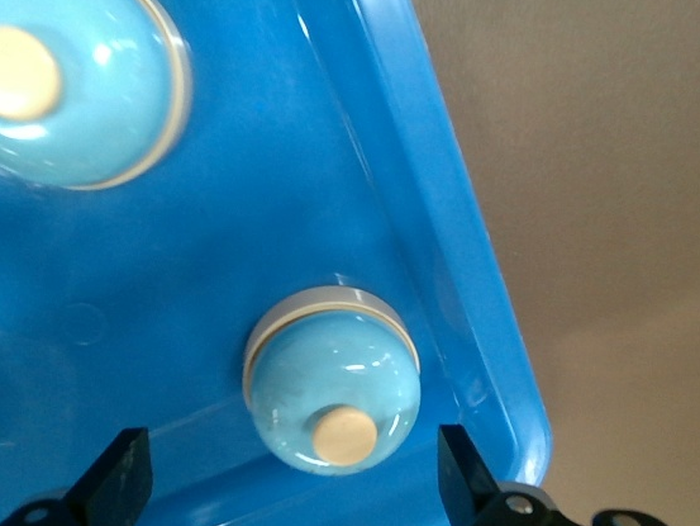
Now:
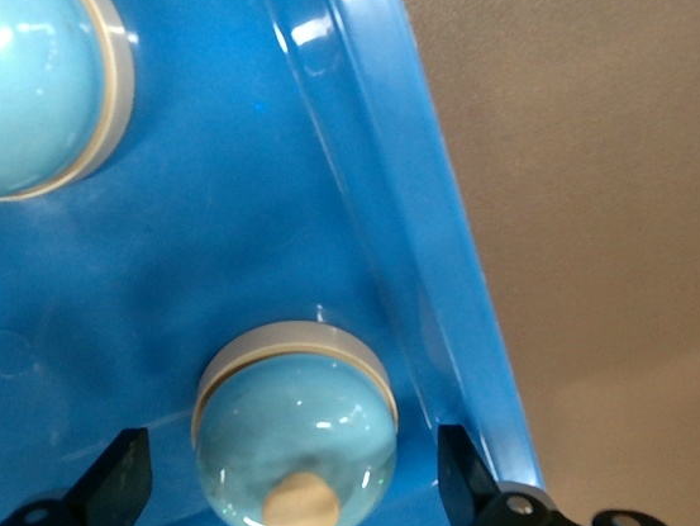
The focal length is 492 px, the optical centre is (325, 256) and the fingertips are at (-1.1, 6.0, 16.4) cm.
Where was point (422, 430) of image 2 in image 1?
[440, 380]
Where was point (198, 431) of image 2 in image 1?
[250, 381]
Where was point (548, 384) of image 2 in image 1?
[550, 336]
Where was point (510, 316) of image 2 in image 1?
[513, 276]
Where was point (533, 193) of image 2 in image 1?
[527, 168]
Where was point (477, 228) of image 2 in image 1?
[482, 200]
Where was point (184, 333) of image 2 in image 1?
[233, 301]
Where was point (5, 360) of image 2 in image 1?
[82, 329]
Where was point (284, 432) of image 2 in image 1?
[325, 374]
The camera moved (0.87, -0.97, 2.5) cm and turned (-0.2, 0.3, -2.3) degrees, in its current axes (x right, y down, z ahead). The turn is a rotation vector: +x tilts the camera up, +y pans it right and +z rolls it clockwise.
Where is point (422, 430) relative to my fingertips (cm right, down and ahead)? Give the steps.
Same point in image 1: (440, 380)
Lens distortion: small
Without the rotation = (440, 380) rotated by (0.2, -0.3, 2.3) degrees = (432, 382)
Disparity in y = 382 − 430 = -48 px
Pixels from centre = 382 − 256 = 126 px
Depth = (focal length × move down − pixels from centre × move ahead) ÷ disparity = (492 × (-0.97) − 126 × 2.5) ÷ (-48) = (-477.24 − 315) ÷ (-48) = -792.24 ÷ (-48) = 16.5 cm
Right of the camera = (x − centre x) × depth ÷ focal length = (422 − 325) × 16.5 ÷ 492 = 3.3 cm
Down from the camera = (y − centre y) × depth ÷ focal length = (430 − 256) × 16.5 ÷ 492 = 5.8 cm
Offset = (right, down, depth) − fingertips = (3.3, 5.8, 16.5) − (-1.1, 6.0, 16.4) = (4.4, -0.2, 0.1) cm
If I closed now, would that point be between the fingertips? maybe
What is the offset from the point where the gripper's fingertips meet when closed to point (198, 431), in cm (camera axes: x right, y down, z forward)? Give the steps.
Same point in image 1: (250, 381)
Lens distortion: small
Without the rotation = (250, 381) rotated by (0.2, -0.3, 2.3) degrees = (243, 376)
Disparity in y = 376 − 431 = -55 px
Pixels from centre = 376 − 256 = 120 px
Depth = (focal length × move down − pixels from centre × move ahead) ÷ disparity = (492 × (-0.97) − 120 × 2.5) ÷ (-55) = (-477.24 − 300) ÷ (-55) = -777.24 ÷ (-55) = 14.1 cm
Right of the camera = (x − centre x) × depth ÷ focal length = (198 − 325) × 14.1 ÷ 492 = -3.6 cm
Down from the camera = (y − centre y) × depth ÷ focal length = (431 − 256) × 14.1 ÷ 492 = 5.0 cm
Offset = (right, down, depth) − fingertips = (-3.6, 5.0, 14.1) − (-1.1, 6.0, 16.4) = (-2.5, -1.0, -2.3) cm
If I closed now, would that point be between the fingertips? maybe
